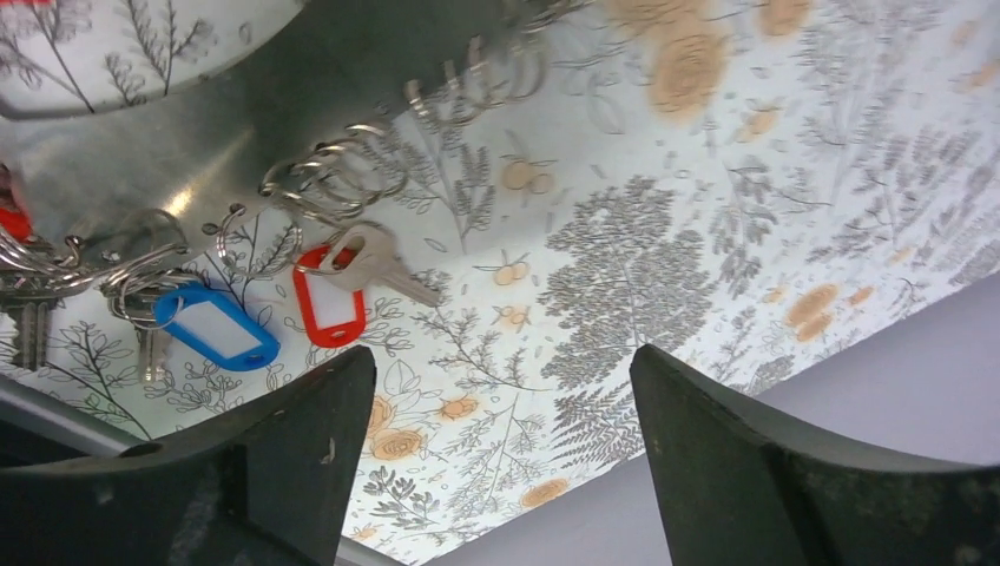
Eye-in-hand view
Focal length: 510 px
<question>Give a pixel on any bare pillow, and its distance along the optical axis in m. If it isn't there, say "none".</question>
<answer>none</answer>
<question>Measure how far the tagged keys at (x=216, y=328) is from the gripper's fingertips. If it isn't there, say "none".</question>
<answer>0.100 m</answer>
